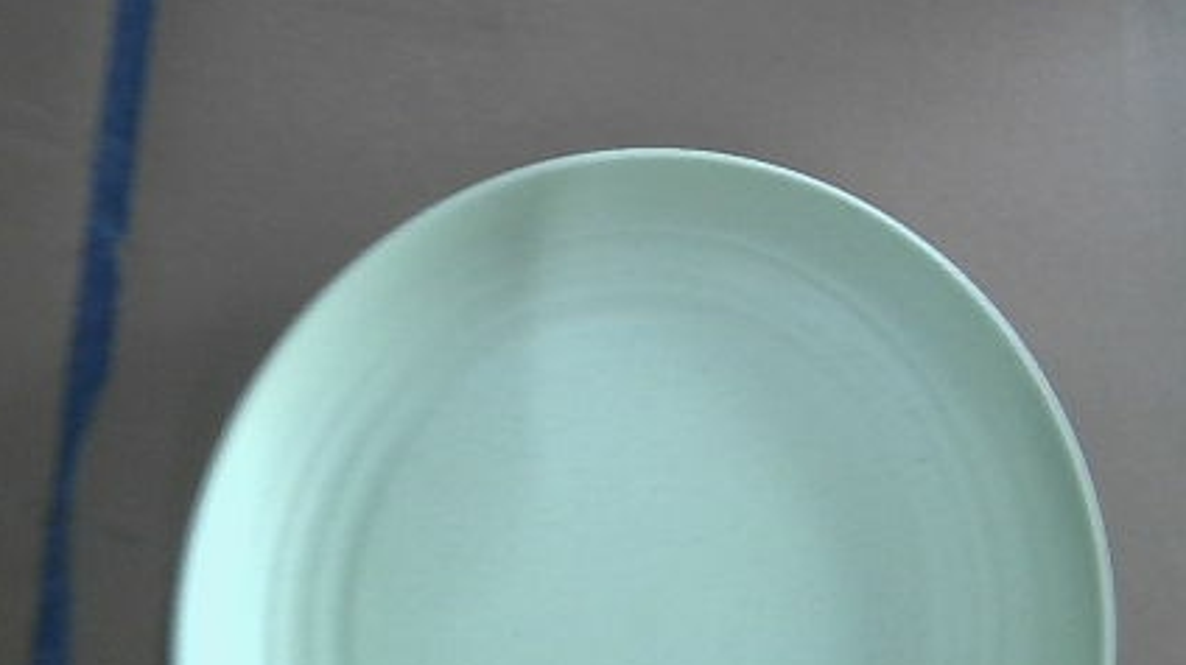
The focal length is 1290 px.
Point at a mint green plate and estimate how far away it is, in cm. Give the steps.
Position in the image: (653, 434)
Edge pixels: (182, 572), (1104, 536)
Size in pixels = √((1104 − 182)² + (572 − 536)²) = 923 px
True size ≈ 23.0 cm
Depth = focal length × true size / size in pixels = 1290 × 23.0 / 923 = 32.1 cm
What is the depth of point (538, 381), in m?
0.32
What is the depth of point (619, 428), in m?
0.33
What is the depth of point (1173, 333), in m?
0.38
